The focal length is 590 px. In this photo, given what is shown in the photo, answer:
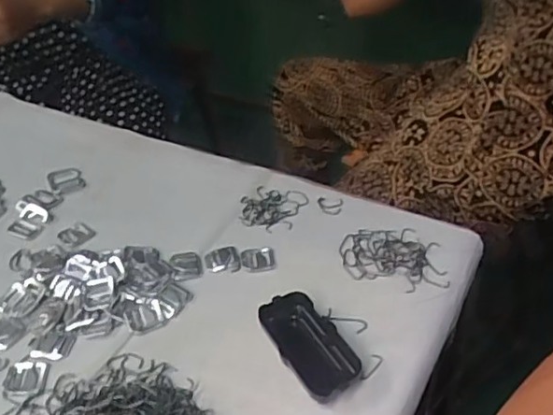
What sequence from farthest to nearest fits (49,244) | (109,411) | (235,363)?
(49,244) > (235,363) > (109,411)

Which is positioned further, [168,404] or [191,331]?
[191,331]

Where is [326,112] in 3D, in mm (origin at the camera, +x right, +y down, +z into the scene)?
(92, -175, 1079)

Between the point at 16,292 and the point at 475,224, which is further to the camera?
the point at 475,224

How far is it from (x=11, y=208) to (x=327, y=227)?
1.261ft

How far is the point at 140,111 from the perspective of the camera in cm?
112.9

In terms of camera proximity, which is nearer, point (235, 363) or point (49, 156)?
point (235, 363)

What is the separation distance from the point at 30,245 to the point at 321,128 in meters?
0.60

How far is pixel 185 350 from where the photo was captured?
0.55 metres

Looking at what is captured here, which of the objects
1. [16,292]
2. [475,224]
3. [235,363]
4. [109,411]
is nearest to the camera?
[109,411]

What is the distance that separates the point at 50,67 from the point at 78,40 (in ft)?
0.26

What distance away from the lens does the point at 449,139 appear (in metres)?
0.74

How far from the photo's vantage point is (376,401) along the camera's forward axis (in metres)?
0.50

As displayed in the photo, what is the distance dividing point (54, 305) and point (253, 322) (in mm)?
201

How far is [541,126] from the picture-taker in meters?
0.66

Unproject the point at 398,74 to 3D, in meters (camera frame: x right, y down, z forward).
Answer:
(0.212, -0.231, 1.012)

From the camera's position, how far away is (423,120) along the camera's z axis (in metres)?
0.80

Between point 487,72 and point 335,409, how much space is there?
1.494ft

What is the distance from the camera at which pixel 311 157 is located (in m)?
1.20

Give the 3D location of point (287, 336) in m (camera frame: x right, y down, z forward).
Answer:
(0.010, 0.119, 0.543)

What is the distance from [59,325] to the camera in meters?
0.58

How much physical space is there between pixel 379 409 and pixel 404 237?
205mm

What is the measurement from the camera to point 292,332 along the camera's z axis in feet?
1.81
